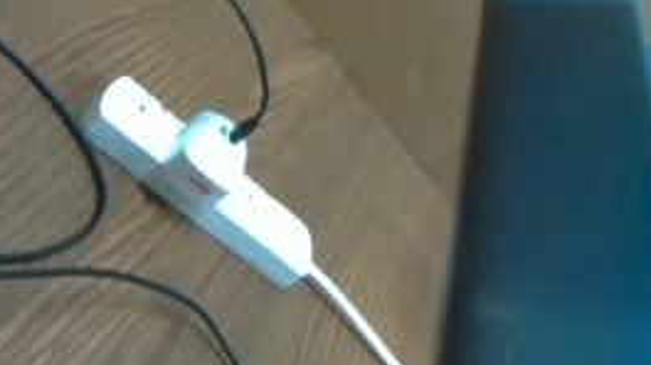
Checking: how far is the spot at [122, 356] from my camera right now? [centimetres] 51.1
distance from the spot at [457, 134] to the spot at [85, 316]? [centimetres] 62.7
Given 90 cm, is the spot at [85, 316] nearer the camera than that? yes
